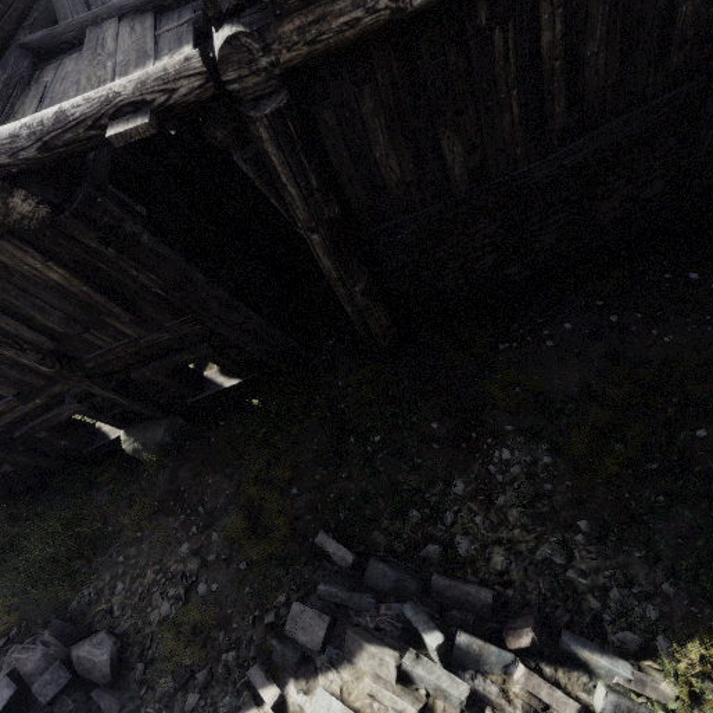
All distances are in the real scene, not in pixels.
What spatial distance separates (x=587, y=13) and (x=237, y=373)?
21.8 ft

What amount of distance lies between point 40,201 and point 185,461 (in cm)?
473

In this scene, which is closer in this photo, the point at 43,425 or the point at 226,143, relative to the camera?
the point at 226,143

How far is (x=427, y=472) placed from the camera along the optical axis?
6.30m

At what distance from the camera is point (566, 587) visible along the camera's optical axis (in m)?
5.06

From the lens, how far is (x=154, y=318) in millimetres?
6278

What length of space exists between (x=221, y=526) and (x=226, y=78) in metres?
5.99

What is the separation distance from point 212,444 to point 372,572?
3611mm

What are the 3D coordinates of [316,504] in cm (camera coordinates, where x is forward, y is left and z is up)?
(664, 55, -211)

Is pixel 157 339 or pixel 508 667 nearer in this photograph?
pixel 508 667

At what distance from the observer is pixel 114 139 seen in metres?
3.95

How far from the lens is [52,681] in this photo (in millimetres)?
6369

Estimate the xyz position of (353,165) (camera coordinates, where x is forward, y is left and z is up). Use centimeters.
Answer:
(489, 3, 218)

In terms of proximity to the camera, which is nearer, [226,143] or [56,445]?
[226,143]

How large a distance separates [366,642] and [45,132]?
5.97m

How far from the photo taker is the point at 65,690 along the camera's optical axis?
650 cm

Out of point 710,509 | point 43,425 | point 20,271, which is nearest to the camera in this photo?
point 710,509

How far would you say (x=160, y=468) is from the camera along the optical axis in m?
7.87

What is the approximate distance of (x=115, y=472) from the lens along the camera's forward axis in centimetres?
849

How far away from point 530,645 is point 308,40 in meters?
6.15

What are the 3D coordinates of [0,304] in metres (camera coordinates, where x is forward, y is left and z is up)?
(5.69, 4.39, 0.67)

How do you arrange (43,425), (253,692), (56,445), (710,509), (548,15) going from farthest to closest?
(56,445) → (43,425) → (253,692) → (710,509) → (548,15)

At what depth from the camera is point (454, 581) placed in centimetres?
526
